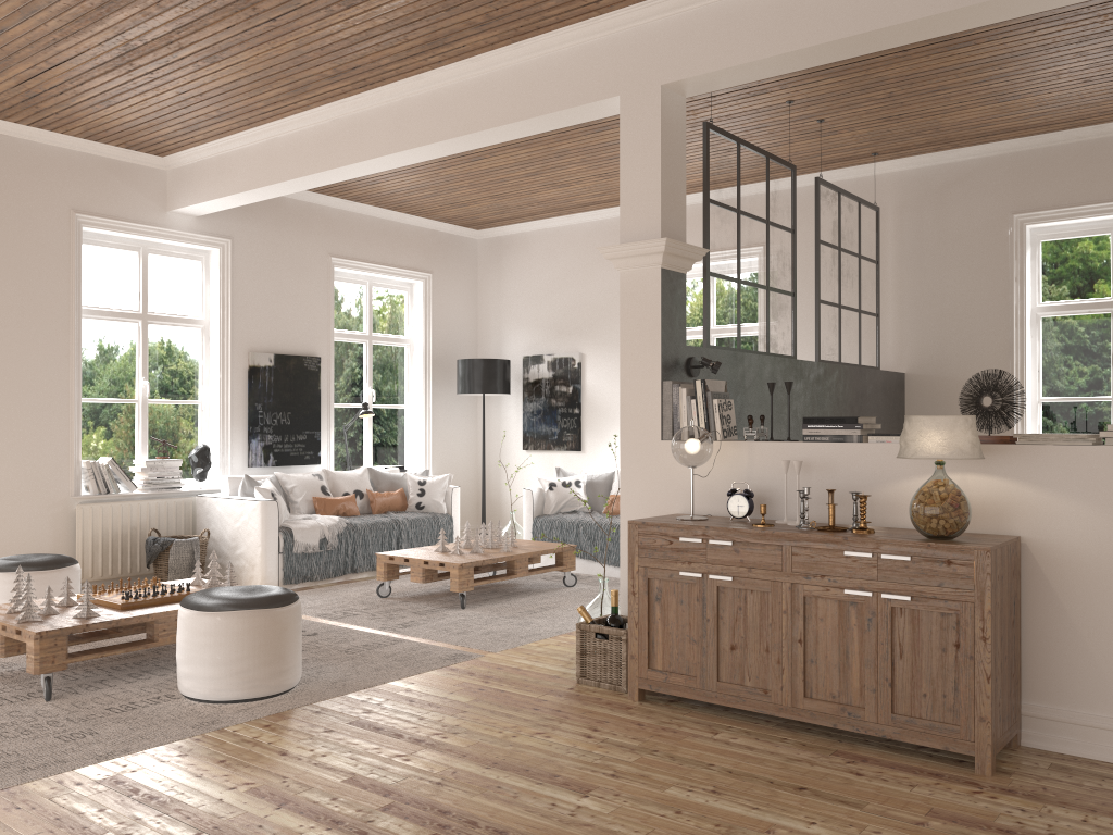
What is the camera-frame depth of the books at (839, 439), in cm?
401.8
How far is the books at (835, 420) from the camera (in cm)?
402.3
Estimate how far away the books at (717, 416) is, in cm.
435.9
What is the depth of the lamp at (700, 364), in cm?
461.4
